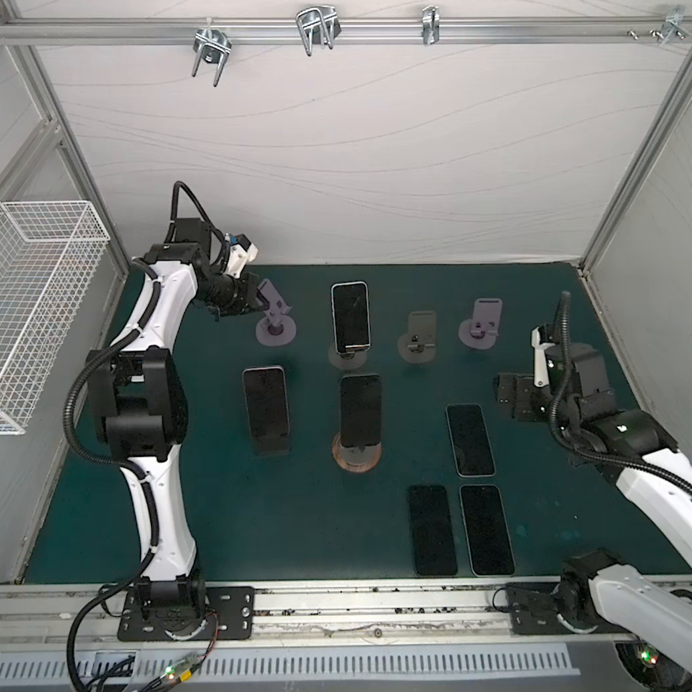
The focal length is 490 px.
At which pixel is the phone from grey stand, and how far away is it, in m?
(484, 515), 0.842 m
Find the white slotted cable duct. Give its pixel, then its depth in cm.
(16, 669), 70.8 cm
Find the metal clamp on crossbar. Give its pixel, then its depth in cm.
(211, 44), 81.0 cm
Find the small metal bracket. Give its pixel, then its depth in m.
(431, 27), 0.815 m
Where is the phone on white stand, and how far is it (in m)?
(349, 300), 0.980 m
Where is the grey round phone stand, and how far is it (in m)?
(417, 344), 1.041 m
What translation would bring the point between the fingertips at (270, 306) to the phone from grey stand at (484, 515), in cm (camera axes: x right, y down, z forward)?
38.4, 36.1, -10.9
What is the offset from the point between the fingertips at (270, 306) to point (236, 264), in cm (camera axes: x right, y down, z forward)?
-5.3, -7.8, -6.1
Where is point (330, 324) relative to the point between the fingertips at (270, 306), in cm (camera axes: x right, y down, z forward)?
11.5, 3.5, 3.9
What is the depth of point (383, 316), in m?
1.001
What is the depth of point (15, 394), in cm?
58.9
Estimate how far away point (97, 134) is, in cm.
98.9
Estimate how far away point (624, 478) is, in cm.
53.4
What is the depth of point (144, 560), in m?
0.630
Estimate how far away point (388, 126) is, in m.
0.990
